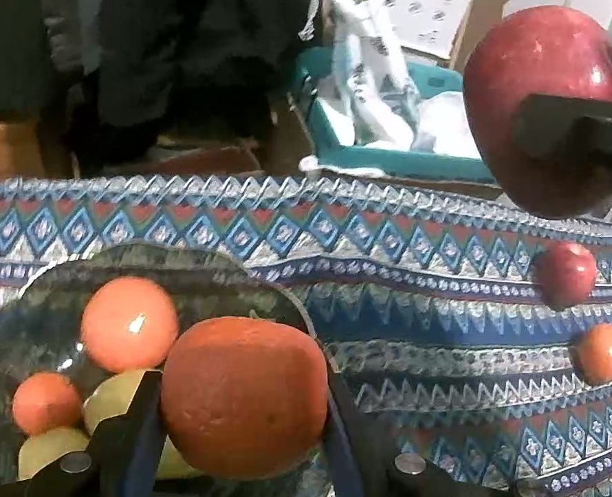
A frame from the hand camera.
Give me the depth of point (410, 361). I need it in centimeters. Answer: 31.1
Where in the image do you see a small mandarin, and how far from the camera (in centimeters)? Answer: (47, 404), 20.8 cm
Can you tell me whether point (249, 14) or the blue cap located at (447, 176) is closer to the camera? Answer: can't see any blue cap
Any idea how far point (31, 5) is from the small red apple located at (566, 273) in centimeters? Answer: 71.6
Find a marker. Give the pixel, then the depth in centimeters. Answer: marker not found
